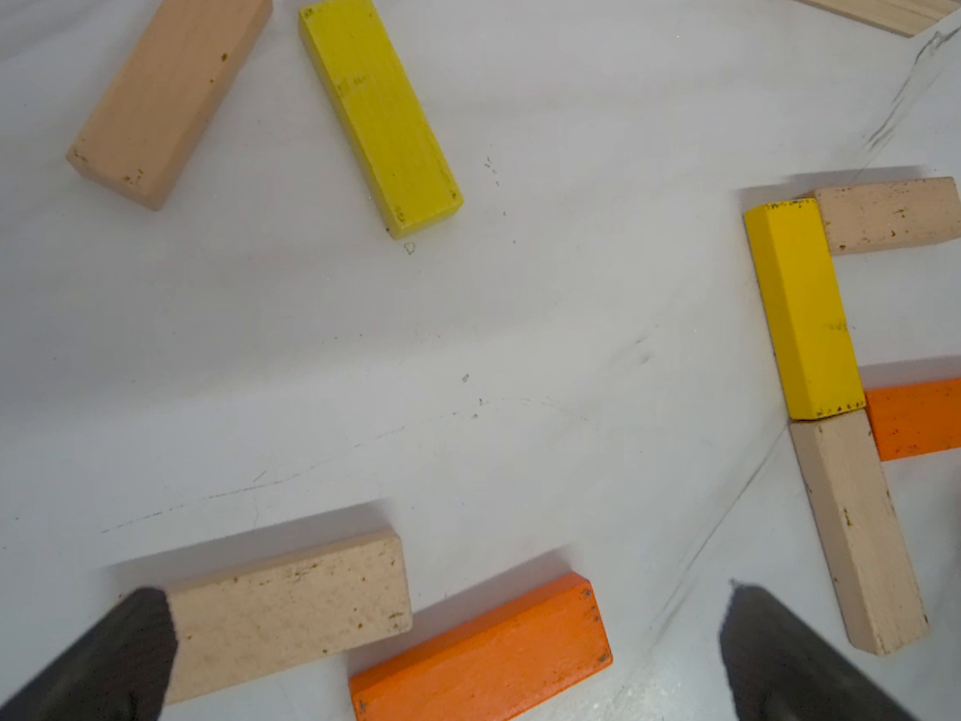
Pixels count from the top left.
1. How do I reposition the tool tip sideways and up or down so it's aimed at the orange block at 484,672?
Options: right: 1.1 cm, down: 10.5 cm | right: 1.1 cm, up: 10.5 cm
right: 1.1 cm, down: 10.5 cm
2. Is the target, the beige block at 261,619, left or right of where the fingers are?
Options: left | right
left
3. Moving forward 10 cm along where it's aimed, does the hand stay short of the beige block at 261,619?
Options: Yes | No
No
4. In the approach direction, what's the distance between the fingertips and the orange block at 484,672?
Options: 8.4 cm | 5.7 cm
5.7 cm
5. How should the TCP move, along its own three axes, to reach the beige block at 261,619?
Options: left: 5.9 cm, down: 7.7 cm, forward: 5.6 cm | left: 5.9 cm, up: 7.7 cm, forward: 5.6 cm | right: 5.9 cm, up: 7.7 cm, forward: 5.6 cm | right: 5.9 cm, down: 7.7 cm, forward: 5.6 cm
left: 5.9 cm, down: 7.7 cm, forward: 5.6 cm
